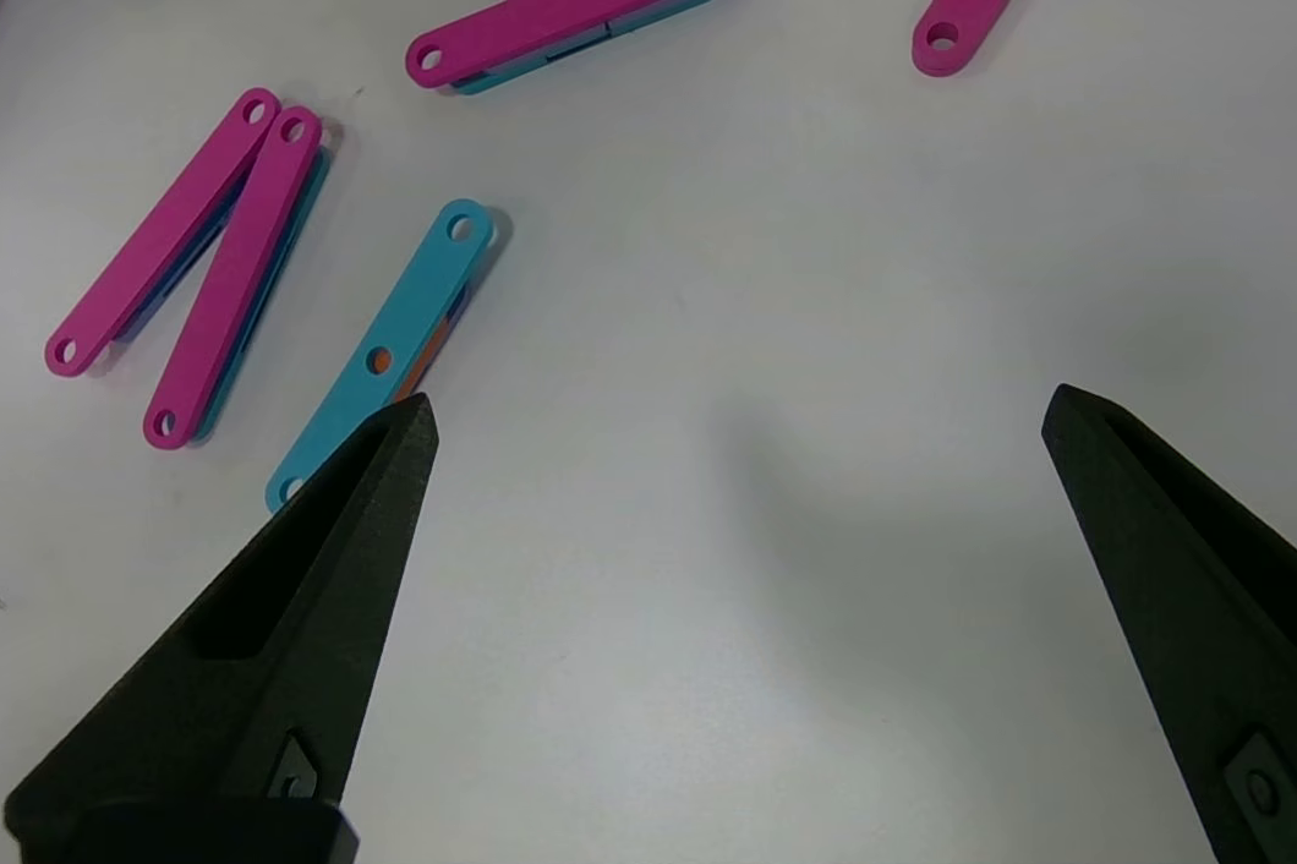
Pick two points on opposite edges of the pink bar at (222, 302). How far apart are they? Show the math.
True size ~ 12.8 cm
Opposite edges: (160, 448), (306, 110)
Apparent size = sqrt((306 - 160)**2 + (448 - 110)**2) = 368 px
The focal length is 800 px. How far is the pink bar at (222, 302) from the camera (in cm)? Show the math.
Depth = focal length * true size / apparent size = 800 * 12.8 / 368 = 27.8 cm
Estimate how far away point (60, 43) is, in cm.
33.4
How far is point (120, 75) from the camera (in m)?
0.322
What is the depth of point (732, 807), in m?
0.215
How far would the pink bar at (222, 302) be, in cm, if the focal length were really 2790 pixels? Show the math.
Depth = focal length * true size / apparent size = 2790 * 12.8 / 368 = 97.0 cm
